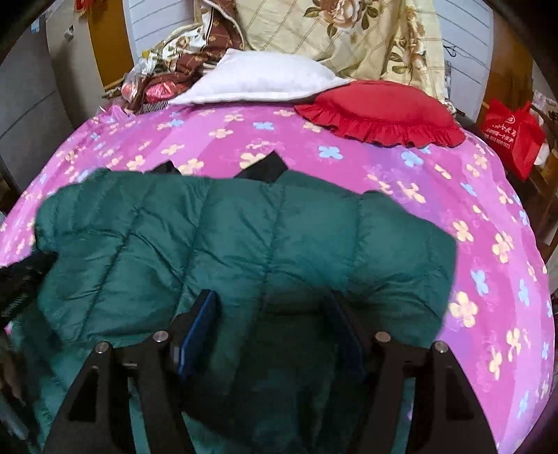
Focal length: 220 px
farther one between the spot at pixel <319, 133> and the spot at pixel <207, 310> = spot at pixel <319, 133>
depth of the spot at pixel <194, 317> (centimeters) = 8.6
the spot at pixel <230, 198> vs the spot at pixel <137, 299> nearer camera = spot at pixel <137, 299>
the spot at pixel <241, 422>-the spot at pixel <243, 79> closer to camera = spot at pixel <241, 422>
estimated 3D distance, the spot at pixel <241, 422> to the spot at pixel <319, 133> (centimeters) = 38.1
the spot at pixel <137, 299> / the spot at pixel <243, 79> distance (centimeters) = 50.4
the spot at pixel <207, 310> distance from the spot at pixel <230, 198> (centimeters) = 7.5
